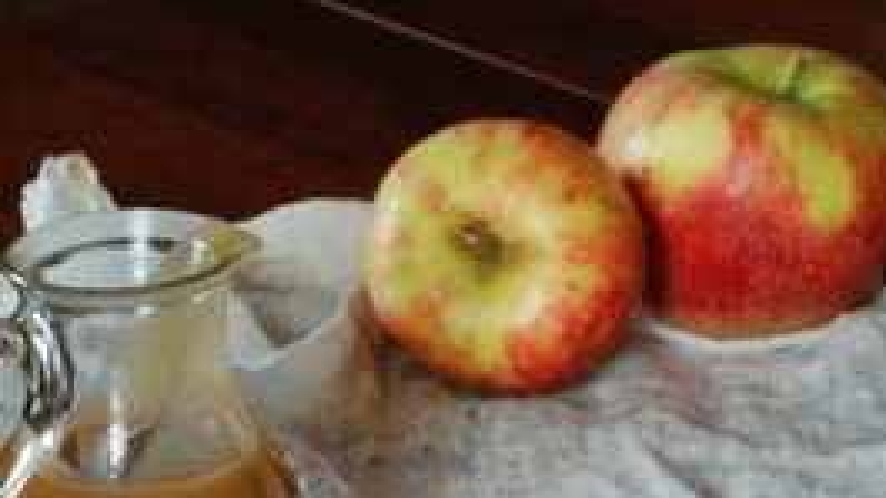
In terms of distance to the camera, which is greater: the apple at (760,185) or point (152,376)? The more distant is the apple at (760,185).
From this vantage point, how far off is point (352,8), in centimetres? 169 centimetres.
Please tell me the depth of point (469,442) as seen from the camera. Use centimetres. Maybe 138 centimetres.
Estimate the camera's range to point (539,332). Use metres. 1.38 metres from the camera.
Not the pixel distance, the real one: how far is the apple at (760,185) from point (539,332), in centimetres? I get 8 centimetres.
